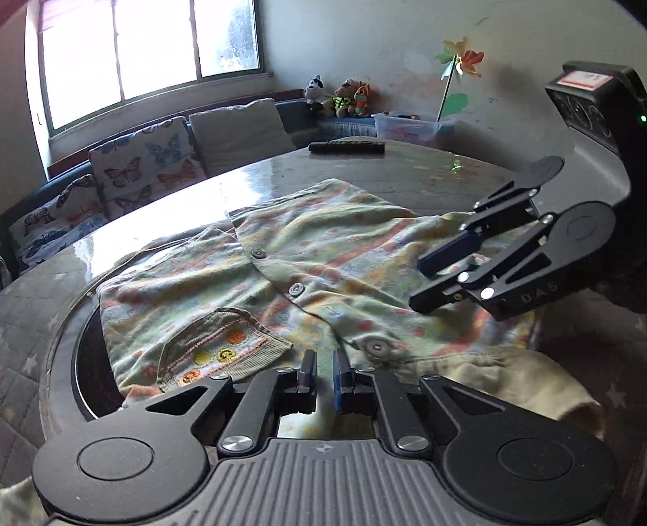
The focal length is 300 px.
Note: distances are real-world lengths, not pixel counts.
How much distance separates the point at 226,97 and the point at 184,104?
15.71 inches

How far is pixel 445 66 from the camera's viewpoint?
1.241m

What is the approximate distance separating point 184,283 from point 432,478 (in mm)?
259

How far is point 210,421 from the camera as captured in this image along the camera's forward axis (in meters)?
0.072

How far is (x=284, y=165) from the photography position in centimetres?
53.6

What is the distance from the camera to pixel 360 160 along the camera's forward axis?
533 millimetres

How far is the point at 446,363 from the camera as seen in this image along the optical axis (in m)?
0.158

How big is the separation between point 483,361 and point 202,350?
18.1cm

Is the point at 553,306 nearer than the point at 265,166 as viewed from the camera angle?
Yes

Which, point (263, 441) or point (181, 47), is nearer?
point (263, 441)

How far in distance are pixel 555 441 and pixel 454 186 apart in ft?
1.407

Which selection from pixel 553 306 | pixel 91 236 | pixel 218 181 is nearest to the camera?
pixel 553 306

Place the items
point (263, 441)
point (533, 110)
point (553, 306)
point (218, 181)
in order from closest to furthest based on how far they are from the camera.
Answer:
1. point (263, 441)
2. point (553, 306)
3. point (218, 181)
4. point (533, 110)

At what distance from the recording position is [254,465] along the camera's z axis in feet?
0.172

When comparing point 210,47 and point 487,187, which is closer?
point 487,187

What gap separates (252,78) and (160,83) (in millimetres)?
861

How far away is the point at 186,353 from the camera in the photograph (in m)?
0.190

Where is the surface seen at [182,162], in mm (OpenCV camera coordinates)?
(-814, -694, 1467)

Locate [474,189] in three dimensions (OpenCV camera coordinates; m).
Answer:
(0.225, -0.144, 0.398)

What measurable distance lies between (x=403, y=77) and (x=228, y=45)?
5.677 feet

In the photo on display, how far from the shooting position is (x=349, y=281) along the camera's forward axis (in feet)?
0.768

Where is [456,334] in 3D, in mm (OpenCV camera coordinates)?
(86, 32, 183)

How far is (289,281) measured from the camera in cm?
24.3
